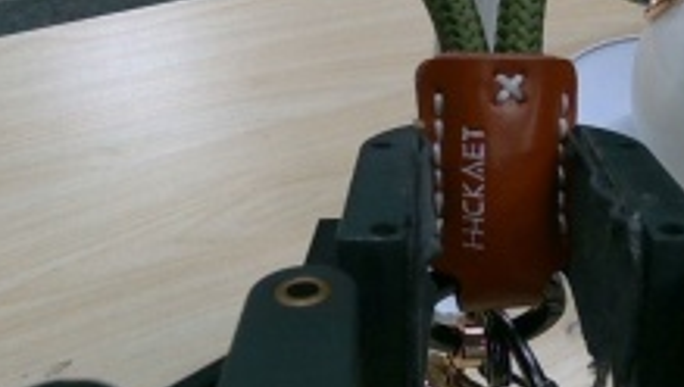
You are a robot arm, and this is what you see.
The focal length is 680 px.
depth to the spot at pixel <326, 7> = 37.7 cm.
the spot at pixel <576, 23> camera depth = 36.2 cm.
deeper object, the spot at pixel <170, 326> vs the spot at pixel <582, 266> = The spot at pixel <170, 326>.
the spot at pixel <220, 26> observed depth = 36.7 cm.
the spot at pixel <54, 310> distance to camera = 26.8 cm.
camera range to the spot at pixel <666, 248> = 7.1 cm.
